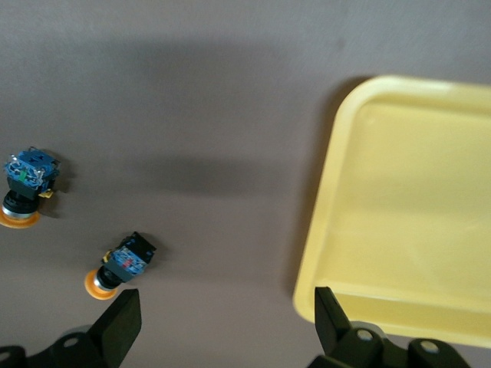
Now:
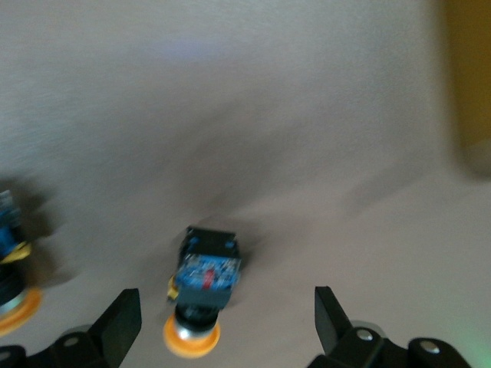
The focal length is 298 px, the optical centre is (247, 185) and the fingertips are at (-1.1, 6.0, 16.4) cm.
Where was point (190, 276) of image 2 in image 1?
[120, 256]
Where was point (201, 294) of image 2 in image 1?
[119, 268]
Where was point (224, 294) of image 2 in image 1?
[130, 275]
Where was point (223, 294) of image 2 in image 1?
[129, 275]
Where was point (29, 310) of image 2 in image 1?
[29, 222]
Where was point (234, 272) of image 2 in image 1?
[141, 268]
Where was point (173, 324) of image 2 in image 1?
[94, 274]
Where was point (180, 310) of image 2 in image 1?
[103, 269]
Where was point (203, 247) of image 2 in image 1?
[135, 247]
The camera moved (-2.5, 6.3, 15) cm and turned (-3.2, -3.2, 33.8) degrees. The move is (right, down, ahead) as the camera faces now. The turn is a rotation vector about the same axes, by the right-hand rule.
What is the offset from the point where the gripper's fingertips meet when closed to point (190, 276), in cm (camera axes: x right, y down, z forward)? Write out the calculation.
In image 1: (120, 256)
Lens distortion: small, but there's too little parallax to triangulate reliably
Estimated depth ≈ 17.5 cm
Right of the camera = (x - centre x) · depth / focal length = (190 - 247) · 17.5 / 298 = -3.3 cm
Down from the camera = (y - centre y) · depth / focal length = (276 - 185) · 17.5 / 298 = 5.3 cm
Offset = (right, down, depth) - fingertips = (-3.3, 5.3, 17.5) - (-1.1, 6.0, 16.4) = (-2.2, -0.7, 1.1) cm
Between the fingers? maybe
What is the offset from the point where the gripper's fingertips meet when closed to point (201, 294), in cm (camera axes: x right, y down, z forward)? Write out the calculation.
In image 1: (119, 268)
Lens distortion: small
Corrected for the turn = (119, 268) rotated by (3.2, 3.2, -33.8) degrees = (200, 300)
Disparity in y = 300 - 294 = 6 px, too small to triangulate
Estimated depth ≈ 18.1 cm
Right of the camera = (x - centre x) · depth / focal length = (201 - 247) · 18.1 / 298 = -2.8 cm
Down from the camera = (y - centre y) · depth / focal length = (294 - 185) · 18.1 / 298 = 6.6 cm
Offset = (right, down, depth) - fingertips = (-2.8, 6.6, 18.1) - (-1.1, 6.0, 16.4) = (-1.7, 0.6, 1.7) cm
Between the fingers? no
